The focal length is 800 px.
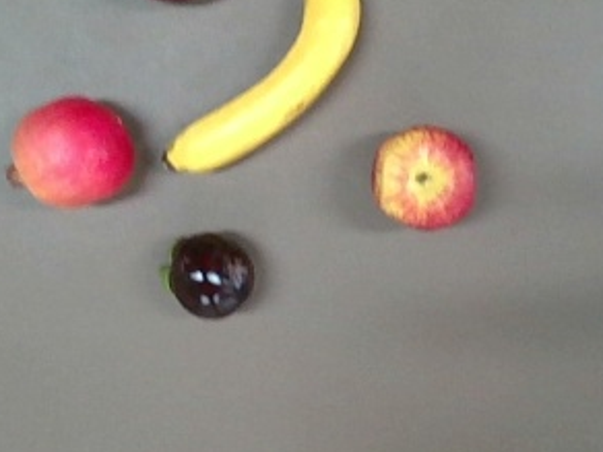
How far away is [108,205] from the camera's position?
600 mm

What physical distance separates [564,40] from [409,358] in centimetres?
25.6

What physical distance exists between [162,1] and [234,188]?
0.143 meters

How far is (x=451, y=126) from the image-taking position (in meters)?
0.577

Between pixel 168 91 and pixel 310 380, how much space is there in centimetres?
23.9

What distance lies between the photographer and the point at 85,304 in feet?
1.997

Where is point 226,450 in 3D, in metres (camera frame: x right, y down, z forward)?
(-0.058, 0.174, 0.614)

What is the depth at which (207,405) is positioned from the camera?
2.004 ft

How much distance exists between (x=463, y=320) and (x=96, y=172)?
0.929 ft

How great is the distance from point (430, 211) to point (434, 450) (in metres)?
0.199

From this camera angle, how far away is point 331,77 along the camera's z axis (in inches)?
21.64

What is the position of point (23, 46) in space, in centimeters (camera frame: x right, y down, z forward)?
(-20.1, -13.0, 59.1)

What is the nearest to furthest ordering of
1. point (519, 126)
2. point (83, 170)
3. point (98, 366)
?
1. point (83, 170)
2. point (519, 126)
3. point (98, 366)

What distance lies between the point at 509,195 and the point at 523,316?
0.091 meters

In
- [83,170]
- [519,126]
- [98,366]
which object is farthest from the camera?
[98,366]

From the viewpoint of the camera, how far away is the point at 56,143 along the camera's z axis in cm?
53.1

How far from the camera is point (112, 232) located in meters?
0.601

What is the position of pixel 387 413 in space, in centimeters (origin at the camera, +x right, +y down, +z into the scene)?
(6.5, 14.3, 60.2)

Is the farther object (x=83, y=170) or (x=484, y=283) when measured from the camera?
(x=484, y=283)

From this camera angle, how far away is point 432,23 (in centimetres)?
57.1

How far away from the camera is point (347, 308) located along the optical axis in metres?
0.595

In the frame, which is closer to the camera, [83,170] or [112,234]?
[83,170]
